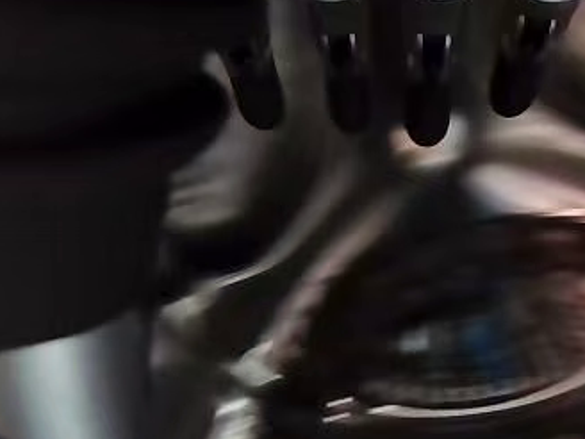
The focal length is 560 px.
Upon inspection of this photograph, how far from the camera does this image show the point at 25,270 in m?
0.088

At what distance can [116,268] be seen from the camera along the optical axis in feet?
0.315

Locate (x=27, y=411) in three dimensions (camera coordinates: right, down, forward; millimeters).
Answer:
(-48, 35, 107)

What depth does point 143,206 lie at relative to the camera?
89 mm

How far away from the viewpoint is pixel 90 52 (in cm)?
6.6

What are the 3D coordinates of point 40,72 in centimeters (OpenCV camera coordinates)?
(-2.7, -1.6, 6.6)

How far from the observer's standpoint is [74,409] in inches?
4.32

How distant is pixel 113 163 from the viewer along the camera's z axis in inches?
3.06

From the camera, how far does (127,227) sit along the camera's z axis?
0.091 metres

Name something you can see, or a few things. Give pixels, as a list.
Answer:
- dark drum (528, 343)

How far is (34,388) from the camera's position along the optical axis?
104mm
